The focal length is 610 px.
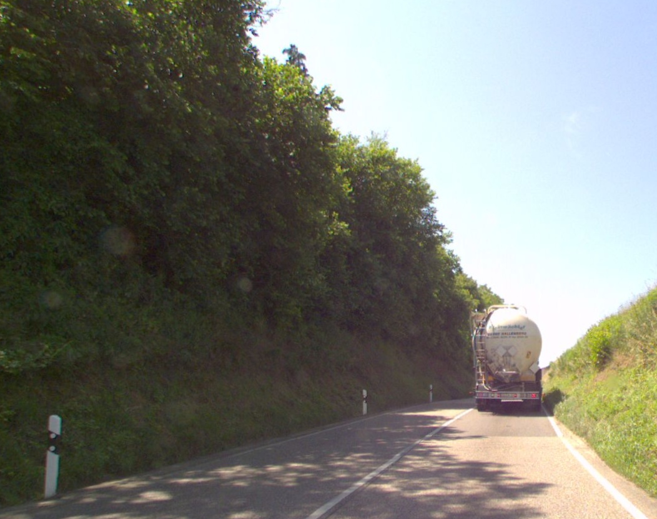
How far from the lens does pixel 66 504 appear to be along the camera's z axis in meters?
7.81

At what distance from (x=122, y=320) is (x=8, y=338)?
3217 millimetres

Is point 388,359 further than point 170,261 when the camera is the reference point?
Yes

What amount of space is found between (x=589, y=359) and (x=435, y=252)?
45.4 ft

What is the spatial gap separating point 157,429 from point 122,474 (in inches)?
86.0

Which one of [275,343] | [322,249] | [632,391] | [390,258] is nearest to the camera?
[632,391]

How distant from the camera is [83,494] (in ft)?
27.5

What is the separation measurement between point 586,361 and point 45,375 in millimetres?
17041

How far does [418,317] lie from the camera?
1781 inches

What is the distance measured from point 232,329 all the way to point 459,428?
6490 millimetres

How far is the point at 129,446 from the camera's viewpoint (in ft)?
36.4

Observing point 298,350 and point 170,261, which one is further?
point 298,350

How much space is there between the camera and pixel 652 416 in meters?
9.04

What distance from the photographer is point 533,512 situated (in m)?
5.72

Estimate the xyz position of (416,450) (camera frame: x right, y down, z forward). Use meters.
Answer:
(1.60, 3.44, 10.80)

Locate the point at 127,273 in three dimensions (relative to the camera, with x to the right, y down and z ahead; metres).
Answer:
(-4.32, 0.44, 15.73)

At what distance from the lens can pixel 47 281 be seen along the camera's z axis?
558 inches

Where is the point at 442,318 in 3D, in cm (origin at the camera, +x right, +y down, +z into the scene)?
(999, 494, 5221)

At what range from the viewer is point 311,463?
33.0 ft

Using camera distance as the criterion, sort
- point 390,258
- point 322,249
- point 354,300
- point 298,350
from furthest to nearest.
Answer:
point 390,258 > point 354,300 > point 322,249 > point 298,350

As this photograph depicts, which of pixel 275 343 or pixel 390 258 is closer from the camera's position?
pixel 275 343

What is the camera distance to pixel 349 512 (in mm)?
6253

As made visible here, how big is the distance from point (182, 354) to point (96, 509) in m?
7.59
